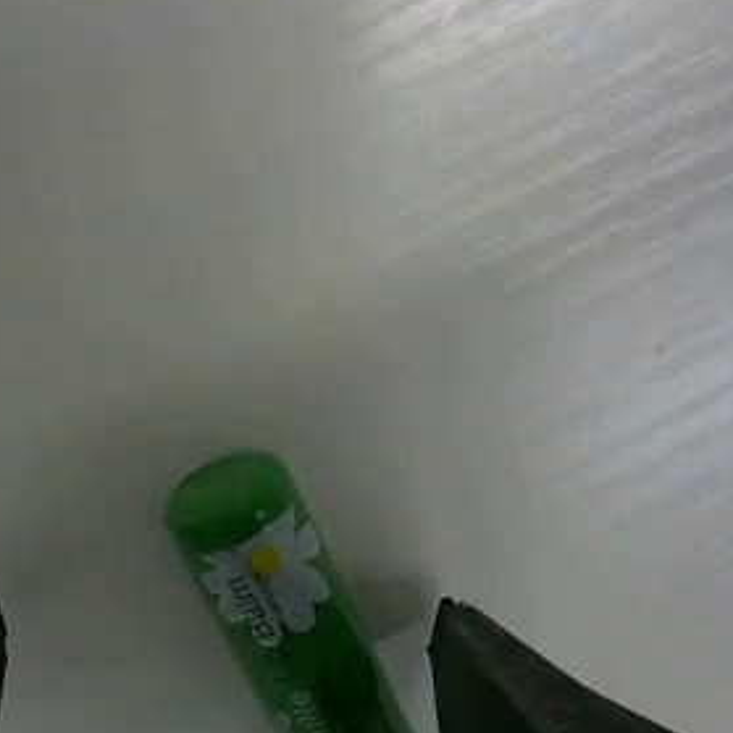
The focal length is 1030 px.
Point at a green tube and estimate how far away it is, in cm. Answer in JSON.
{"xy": [237, 516], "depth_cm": 13.5}
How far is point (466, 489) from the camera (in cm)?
14.9
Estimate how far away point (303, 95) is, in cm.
12.7
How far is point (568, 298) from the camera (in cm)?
13.8
